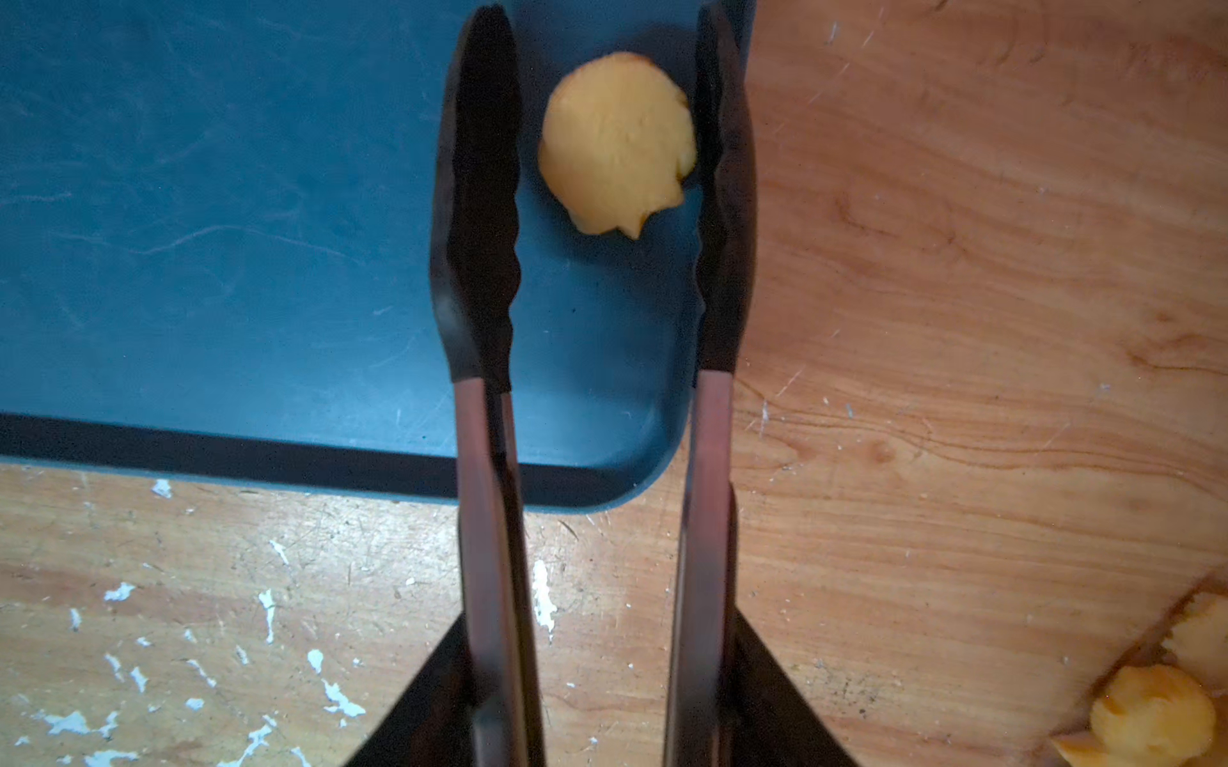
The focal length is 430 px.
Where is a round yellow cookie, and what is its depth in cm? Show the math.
Pixel: (618, 144)
Edges: (551, 192), (686, 97)
Apparent size = sqrt((686 - 551)**2 + (192 - 97)**2) = 165 px
True size ~ 3.9 cm
Depth = focal length * true size / apparent size = 430 * 3.9 / 165 = 10.2 cm
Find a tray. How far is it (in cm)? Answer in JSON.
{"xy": [198, 231], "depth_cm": 13.0}
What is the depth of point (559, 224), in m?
0.14
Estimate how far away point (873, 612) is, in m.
0.17
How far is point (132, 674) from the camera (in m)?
0.17
